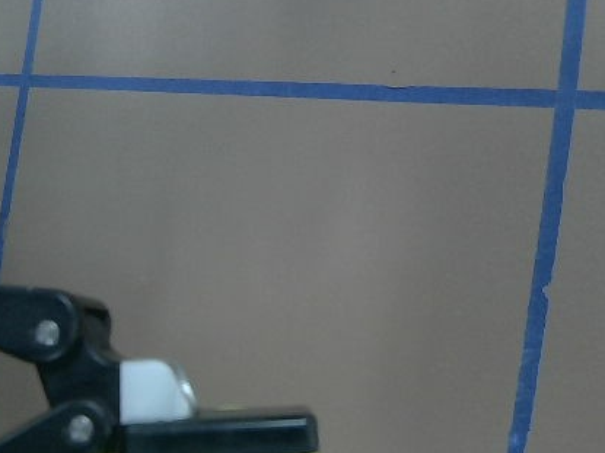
The spot at pixel (318, 206) is at a depth of 41.9 centimeters.
From where the picture was taken, the spot at pixel (118, 273) is about 47.5 centimeters away.
The distance from the camera to the spot at pixel (559, 417) is 35.6 centimeters.
Of the spot at pixel (347, 361) and the spot at pixel (50, 246), the one farther from the camera is the spot at pixel (50, 246).
